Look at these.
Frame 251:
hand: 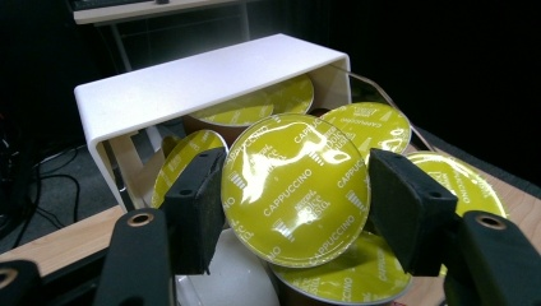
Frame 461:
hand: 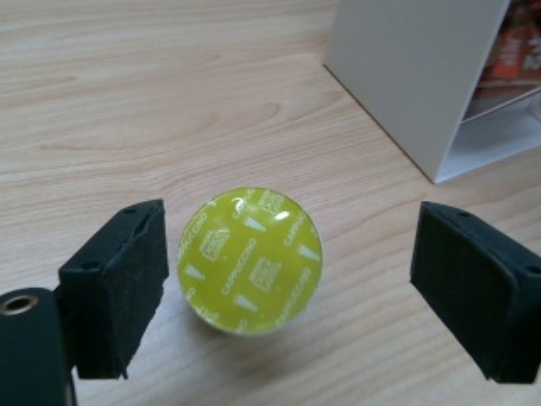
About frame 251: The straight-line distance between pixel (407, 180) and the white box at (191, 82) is 0.110 m.
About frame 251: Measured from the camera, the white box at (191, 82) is 0.140 m away.
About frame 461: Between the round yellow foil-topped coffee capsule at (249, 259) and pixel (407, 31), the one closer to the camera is the round yellow foil-topped coffee capsule at (249, 259).
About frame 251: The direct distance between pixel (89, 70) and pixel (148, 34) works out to 0.467 m.
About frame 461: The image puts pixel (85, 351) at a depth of 0.069 m.
